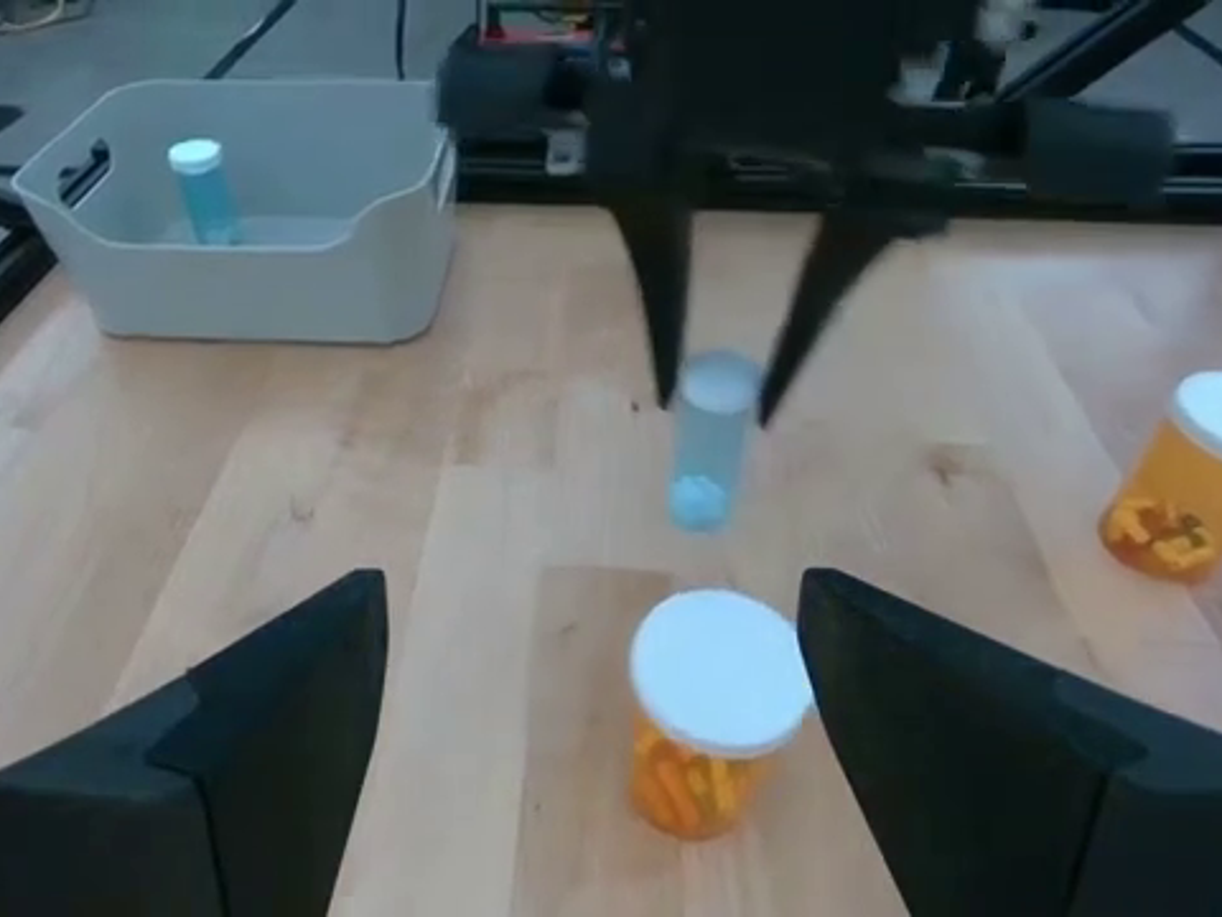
In the camera's frame, what displacement brings the cap located at <724, 383> to where the pale blue medicine bottle located at <711, 439> is? Give left/right, up/down and forward/back. (Unit: millimetres) Use signs: + is right and up and forward.
=> -2, -17, +8
Is the width of the pale blue medicine bottle located at <711, 439> small enough for fingers that open to 50 millimeters?
=> Yes.
In the image, does the orange bottle located at <714, 727> appear up or down from the pale blue medicine bottle located at <711, 439>?
=> down
